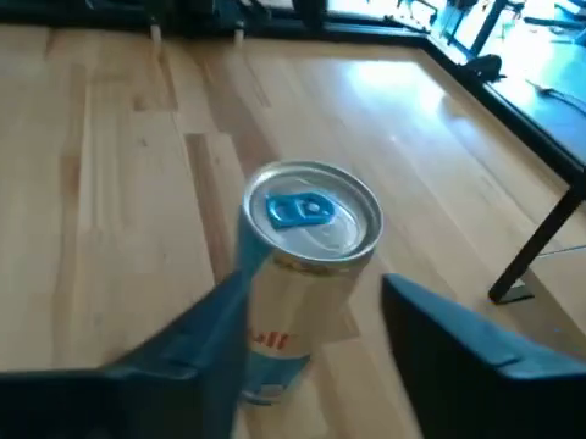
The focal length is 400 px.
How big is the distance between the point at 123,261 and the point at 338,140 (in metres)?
0.250

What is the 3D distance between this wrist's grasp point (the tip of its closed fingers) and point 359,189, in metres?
0.058

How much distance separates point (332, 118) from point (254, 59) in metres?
0.149

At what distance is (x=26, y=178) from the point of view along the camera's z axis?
11.95 inches

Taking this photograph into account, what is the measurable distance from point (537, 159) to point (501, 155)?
0.050 metres

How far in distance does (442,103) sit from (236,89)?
27.6cm

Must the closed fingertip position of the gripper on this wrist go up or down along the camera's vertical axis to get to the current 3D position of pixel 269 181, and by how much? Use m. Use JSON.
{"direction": "up", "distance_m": 0.034}

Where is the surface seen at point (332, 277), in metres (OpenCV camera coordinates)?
(0.014, 0.020, 0.139)

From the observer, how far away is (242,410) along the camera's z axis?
8.67 inches

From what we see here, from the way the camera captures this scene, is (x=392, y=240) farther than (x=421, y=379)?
Yes

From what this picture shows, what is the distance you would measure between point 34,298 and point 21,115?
201mm

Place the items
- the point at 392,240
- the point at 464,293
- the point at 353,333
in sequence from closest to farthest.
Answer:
the point at 353,333, the point at 464,293, the point at 392,240

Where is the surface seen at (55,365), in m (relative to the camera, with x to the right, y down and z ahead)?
(-0.132, 0.081, 0.217)

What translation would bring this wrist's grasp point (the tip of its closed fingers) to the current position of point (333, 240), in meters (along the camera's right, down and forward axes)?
(0.005, -0.011, 0.031)

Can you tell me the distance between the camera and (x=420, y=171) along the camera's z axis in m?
0.411

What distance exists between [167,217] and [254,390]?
0.155 metres

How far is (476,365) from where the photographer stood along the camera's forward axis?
0.063 meters

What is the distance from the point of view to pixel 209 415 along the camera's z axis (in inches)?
2.53

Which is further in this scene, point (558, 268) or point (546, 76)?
point (546, 76)

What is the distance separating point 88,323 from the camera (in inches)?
9.30

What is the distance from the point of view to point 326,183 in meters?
0.159

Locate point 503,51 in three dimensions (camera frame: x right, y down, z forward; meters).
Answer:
(1.788, -1.426, 3.362)

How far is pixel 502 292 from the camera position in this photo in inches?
11.82

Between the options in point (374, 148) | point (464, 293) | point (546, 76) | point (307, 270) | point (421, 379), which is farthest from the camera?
point (546, 76)

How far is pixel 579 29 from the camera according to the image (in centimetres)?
412.8

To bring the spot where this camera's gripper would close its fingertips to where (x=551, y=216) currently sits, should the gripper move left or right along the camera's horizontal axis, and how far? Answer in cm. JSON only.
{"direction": "right", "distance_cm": 15.6}

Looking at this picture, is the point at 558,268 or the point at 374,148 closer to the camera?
the point at 558,268
